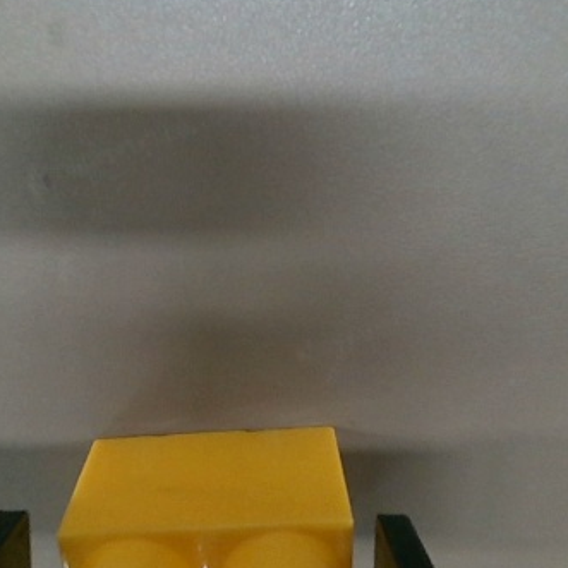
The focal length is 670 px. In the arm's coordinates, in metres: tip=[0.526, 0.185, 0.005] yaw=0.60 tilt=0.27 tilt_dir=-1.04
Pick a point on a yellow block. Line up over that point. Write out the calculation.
Yellow block: at (193, 534)
Spot straight below the gripper: (203, 535)
Offset right in the image ≈ -0.001 m
Offset up in the image ≈ 0.019 m
Image right, in the arm's axes = (cos(yaw), sin(yaw)) = (cos(0.60), sin(0.60)) = (0.825, 0.565)
Image up, in the arm's axes = (-sin(yaw), cos(yaw)) = (-0.565, 0.825)
Move = offset right * image right + offset up * image up = -0.001 * (0.825, 0.565) + 0.019 * (-0.565, 0.825) = (-0.012, 0.015) m
New position = tip + move = (0.526, 0.185) + (-0.012, 0.015) = (0.514, 0.200) m
Length of the move = sqrt((-0.012)^2 + 0.015^2) = 0.019 m
Already lined up (within 0.02 m)? 0.019 < 0.02, so yes
